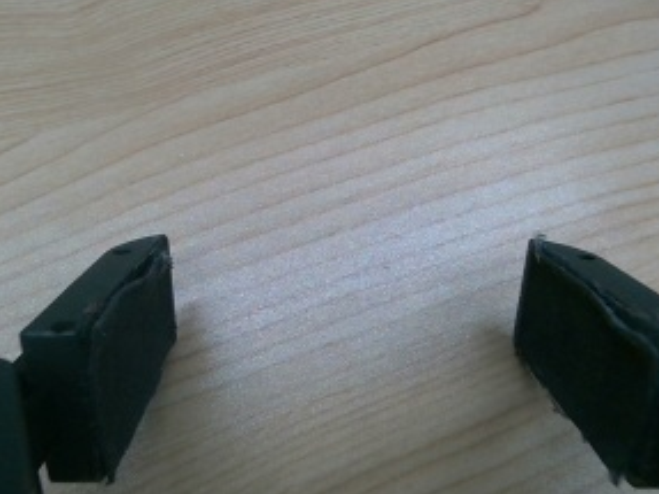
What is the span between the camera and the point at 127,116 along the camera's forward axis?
0.133 metres

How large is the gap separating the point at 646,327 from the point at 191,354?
84 mm

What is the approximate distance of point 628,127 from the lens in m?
0.149

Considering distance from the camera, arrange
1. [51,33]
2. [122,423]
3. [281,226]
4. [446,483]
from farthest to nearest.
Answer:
1. [51,33]
2. [281,226]
3. [446,483]
4. [122,423]

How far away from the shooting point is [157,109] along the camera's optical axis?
0.444 ft

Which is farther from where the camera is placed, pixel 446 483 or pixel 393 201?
pixel 393 201

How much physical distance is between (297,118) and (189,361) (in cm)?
7.2

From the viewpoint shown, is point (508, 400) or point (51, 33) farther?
point (51, 33)

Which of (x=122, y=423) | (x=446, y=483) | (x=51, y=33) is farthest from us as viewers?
(x=51, y=33)

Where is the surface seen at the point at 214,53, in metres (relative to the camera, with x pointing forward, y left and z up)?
(0.146, 0.034, 0.058)

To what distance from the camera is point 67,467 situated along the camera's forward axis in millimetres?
64

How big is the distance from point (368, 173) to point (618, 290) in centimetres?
7.0

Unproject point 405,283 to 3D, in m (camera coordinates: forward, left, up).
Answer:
(0.121, -0.018, -0.009)

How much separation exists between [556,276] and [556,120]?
0.266ft

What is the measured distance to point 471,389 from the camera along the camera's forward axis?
0.367 ft

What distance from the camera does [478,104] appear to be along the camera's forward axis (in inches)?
5.82

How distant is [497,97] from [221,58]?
8.2 centimetres

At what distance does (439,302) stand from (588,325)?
4.5cm

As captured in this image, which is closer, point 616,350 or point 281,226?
point 616,350

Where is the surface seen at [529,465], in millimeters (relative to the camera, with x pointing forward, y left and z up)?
(106, -41, -45)

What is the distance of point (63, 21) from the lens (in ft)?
0.481

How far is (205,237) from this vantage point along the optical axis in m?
0.119

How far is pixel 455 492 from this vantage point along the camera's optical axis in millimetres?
102
